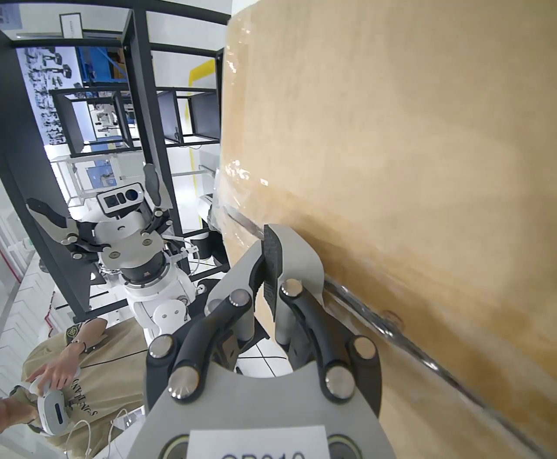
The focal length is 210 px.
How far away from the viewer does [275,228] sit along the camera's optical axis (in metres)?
0.109

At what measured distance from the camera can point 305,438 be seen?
52 millimetres

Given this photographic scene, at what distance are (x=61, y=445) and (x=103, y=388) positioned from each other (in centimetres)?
23.6

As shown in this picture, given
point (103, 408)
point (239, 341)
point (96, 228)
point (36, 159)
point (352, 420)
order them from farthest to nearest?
point (103, 408) > point (36, 159) > point (96, 228) > point (239, 341) > point (352, 420)

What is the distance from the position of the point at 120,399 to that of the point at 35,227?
0.727 m

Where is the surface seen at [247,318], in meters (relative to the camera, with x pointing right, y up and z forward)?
(-0.009, -0.035, 0.083)

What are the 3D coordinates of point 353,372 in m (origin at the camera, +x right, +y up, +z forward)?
(0.025, -0.043, 0.064)

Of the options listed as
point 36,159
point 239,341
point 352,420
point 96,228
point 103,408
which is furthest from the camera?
point 103,408

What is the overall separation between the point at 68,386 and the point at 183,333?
1.191 m

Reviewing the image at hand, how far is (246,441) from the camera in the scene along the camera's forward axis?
5.2 centimetres

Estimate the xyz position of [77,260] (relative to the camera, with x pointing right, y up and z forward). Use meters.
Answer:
(-0.647, -0.096, 0.693)

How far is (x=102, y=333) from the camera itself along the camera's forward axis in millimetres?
913

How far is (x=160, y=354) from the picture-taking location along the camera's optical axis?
0.212 ft

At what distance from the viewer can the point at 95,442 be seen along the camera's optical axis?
2.410ft

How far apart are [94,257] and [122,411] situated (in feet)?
3.082

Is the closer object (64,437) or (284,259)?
(284,259)

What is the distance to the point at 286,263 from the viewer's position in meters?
0.091

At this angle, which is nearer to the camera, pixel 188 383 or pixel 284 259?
pixel 188 383

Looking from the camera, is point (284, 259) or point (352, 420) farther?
point (284, 259)

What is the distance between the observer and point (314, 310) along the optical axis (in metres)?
0.073

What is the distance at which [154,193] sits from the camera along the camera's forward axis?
0.227 meters

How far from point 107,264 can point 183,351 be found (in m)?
0.240

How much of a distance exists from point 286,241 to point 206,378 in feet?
0.196
